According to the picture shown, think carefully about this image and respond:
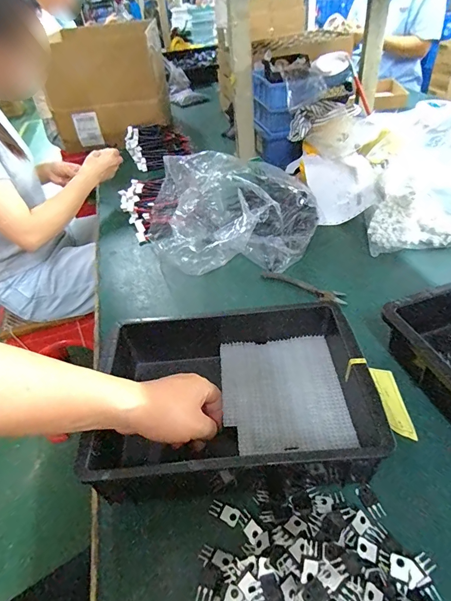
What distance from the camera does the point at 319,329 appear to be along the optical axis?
0.486 metres

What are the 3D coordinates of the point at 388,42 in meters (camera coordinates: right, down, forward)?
(0.766, -1.213, 1.702)

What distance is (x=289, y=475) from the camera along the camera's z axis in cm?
38.5

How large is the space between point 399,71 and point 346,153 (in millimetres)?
1318

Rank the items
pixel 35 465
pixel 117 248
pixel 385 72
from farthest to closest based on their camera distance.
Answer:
1. pixel 385 72
2. pixel 35 465
3. pixel 117 248

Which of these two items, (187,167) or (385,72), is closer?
(187,167)

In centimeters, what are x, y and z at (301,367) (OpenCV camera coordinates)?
(9.6, 8.4, 45.6)

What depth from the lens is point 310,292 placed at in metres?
0.595

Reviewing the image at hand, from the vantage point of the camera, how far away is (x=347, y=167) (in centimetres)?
81.6

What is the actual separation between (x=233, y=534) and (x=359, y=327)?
1.054ft

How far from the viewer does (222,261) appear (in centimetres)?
67.9

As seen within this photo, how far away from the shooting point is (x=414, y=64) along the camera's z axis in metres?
1.741

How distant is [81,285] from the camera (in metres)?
0.891

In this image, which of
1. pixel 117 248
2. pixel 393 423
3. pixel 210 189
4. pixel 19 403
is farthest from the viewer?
pixel 117 248

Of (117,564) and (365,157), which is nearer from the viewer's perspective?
(117,564)

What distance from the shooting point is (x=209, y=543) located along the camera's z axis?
1.146ft

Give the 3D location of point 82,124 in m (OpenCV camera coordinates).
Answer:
(-0.455, -0.561, 1.152)

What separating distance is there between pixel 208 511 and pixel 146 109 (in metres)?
1.178

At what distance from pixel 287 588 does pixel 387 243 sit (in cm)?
55.1

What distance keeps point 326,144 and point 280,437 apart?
70.4 centimetres

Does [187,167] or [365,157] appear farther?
[365,157]

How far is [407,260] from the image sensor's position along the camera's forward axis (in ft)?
2.092

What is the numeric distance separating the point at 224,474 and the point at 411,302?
315 millimetres
